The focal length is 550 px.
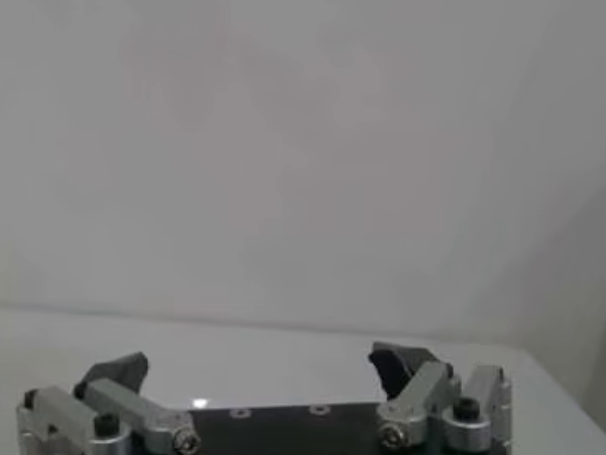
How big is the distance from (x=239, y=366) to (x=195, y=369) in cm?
4.2

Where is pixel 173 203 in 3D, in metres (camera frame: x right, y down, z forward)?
(-0.137, -0.025, 0.562)

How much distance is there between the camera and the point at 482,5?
51.4 centimetres

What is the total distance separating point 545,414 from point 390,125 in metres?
0.283

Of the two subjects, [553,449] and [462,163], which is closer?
[553,449]

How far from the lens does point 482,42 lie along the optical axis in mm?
522

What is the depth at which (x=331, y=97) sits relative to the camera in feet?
1.753

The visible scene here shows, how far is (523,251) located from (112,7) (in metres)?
0.471

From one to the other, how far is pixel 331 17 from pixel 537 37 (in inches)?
7.27

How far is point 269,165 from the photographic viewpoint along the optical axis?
0.552 m

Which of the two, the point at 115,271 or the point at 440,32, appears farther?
the point at 115,271

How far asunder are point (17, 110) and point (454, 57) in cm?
43.7

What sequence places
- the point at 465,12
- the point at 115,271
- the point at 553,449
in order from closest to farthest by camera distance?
1. the point at 553,449
2. the point at 465,12
3. the point at 115,271

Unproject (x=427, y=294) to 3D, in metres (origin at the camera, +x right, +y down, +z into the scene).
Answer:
(0.126, 0.070, 0.586)

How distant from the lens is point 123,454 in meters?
0.131

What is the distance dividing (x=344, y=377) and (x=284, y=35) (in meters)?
0.320

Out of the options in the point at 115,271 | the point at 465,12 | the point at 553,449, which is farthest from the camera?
the point at 115,271

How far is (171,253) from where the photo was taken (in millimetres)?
577

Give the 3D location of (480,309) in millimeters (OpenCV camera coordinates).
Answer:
(180, 85, 589)

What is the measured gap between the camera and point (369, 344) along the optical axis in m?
0.573

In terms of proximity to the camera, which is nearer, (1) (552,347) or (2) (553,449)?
(2) (553,449)

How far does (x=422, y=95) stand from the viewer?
1.751ft

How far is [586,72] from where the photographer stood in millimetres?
529
